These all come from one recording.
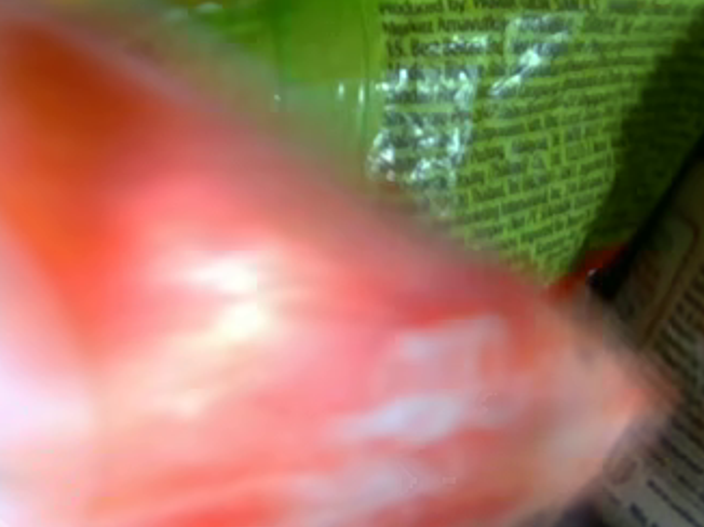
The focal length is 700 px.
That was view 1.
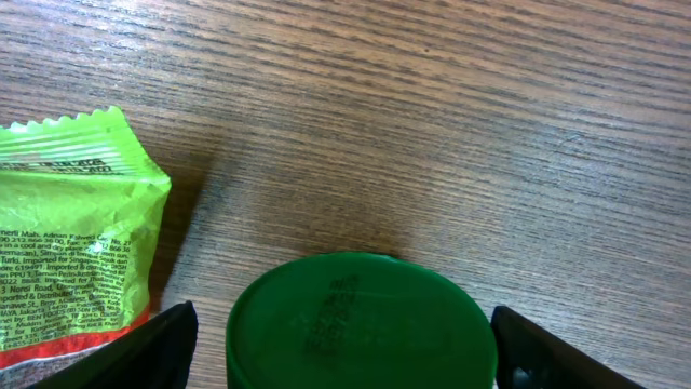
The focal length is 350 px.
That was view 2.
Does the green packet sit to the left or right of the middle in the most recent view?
left
